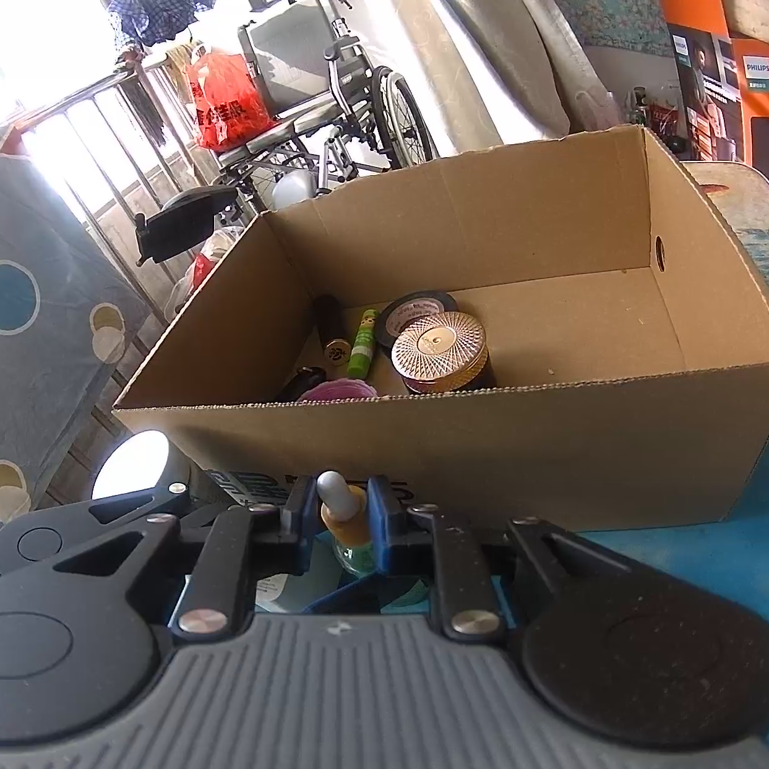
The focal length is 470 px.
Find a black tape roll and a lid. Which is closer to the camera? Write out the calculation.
Black tape roll: pixel (403, 311), depth ≈ 36.1 cm
Lid: pixel (441, 350), depth ≈ 26.4 cm
Comparison: 26.4 < 36.1
Closer: lid
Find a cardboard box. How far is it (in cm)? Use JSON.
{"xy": [643, 353], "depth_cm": 24.9}
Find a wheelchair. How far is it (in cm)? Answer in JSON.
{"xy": [313, 73], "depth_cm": 144.7}
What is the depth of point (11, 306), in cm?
106.8
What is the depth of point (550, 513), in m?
0.190
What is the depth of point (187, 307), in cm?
29.6
